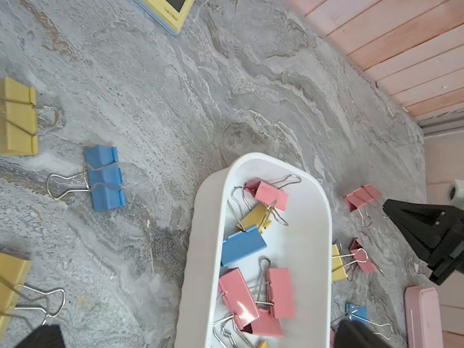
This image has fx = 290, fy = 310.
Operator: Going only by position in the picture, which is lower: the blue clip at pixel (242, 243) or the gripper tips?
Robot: The gripper tips
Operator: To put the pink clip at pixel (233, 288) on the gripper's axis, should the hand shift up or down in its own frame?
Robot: Down
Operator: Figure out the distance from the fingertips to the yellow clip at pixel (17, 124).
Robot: 18.9 centimeters
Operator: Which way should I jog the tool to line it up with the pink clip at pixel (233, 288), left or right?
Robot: Right
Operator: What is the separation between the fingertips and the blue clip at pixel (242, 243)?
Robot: 21.5 centimeters
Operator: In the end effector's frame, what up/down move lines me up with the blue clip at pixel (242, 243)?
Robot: 11.5 centimeters down
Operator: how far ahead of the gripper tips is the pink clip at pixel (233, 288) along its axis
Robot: 15.1 centimeters
